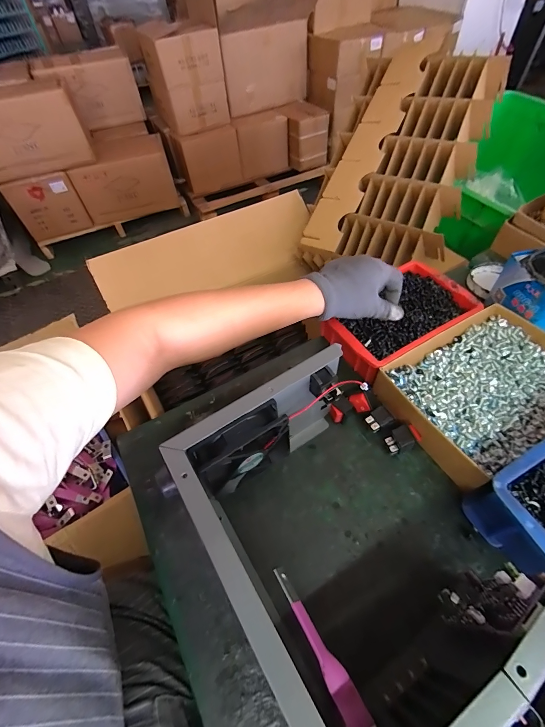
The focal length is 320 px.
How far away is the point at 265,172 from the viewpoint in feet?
7.188

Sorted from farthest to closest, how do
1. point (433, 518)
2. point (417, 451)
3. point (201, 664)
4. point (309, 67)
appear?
point (309, 67), point (417, 451), point (433, 518), point (201, 664)

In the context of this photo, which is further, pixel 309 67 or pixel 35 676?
pixel 309 67

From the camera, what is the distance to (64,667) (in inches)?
7.76

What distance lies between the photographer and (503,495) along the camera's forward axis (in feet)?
0.911

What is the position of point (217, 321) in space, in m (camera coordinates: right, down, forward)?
(-0.059, -0.045, 0.344)

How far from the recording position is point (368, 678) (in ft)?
0.884

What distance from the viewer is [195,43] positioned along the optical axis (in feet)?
5.553

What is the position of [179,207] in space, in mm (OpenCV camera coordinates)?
(-595, -1003, 2066)

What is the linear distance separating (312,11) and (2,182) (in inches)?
77.13

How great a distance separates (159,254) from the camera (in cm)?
76.0

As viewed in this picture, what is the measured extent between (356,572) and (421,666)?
8.0 cm

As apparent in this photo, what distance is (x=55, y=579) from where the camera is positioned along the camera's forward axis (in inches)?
8.22

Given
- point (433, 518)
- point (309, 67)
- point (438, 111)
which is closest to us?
point (433, 518)

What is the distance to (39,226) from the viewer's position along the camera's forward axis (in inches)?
70.86

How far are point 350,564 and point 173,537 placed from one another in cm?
18.6

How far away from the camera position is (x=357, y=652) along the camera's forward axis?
0.281 meters

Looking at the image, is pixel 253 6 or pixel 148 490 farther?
pixel 253 6

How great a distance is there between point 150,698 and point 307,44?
2.830m

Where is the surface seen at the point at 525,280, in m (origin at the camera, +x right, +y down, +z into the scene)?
(0.329, -0.108, 0.418)

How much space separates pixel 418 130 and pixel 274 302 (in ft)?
2.018

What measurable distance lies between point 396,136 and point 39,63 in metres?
2.275
